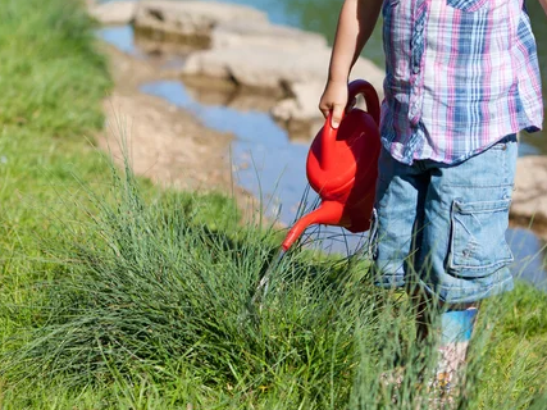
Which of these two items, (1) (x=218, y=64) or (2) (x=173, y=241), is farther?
(1) (x=218, y=64)

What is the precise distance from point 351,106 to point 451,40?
14.8 inches

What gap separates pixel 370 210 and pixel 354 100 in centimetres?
29

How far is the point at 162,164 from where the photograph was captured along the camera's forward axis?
14.5ft

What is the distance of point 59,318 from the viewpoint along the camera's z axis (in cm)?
217

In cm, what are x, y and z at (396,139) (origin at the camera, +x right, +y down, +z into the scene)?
(29, -16, 218)

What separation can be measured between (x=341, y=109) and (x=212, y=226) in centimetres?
93

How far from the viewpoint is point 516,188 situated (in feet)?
15.3

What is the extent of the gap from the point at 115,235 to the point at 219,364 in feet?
1.37

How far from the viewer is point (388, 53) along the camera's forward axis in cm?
220

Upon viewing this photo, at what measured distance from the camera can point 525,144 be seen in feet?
19.5

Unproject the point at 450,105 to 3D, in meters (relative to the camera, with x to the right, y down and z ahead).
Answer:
(0.40, -0.23, 2.09)

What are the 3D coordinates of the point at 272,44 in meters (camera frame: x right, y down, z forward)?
(-0.01, -1.32, 7.62)

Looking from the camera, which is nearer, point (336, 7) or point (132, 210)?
point (132, 210)

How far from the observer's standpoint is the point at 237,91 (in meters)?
6.81

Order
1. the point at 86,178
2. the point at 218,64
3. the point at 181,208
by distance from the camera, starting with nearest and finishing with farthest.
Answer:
the point at 181,208 < the point at 86,178 < the point at 218,64

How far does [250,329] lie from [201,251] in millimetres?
351

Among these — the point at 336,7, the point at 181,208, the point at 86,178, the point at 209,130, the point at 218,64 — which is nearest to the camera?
the point at 181,208

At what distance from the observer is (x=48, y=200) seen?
120 inches

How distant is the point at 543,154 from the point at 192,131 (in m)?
2.17

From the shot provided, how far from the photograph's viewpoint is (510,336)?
2636mm

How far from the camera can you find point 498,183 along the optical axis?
6.90 feet

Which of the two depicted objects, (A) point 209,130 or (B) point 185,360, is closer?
(B) point 185,360
